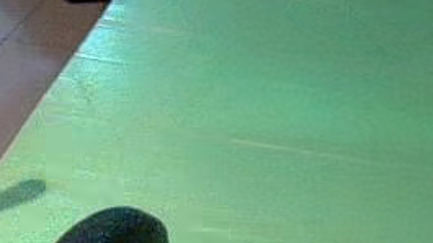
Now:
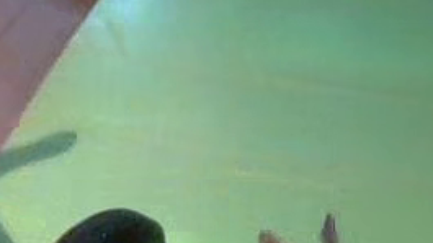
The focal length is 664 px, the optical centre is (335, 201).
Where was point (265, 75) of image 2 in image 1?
[228, 134]
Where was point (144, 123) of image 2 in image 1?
[112, 178]
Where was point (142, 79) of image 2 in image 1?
[111, 136]
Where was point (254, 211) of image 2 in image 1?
out of view
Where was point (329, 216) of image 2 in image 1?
out of view
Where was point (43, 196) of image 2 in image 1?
out of view
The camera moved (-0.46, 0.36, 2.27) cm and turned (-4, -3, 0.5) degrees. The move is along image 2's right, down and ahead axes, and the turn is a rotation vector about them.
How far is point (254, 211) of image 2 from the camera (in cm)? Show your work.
Match in image 1: out of view, so can't triangulate
Estimated depth ≈ 28.7 cm
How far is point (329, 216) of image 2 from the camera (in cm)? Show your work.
Match in image 1: out of view, so can't triangulate
Estimated depth ≈ 28.6 cm
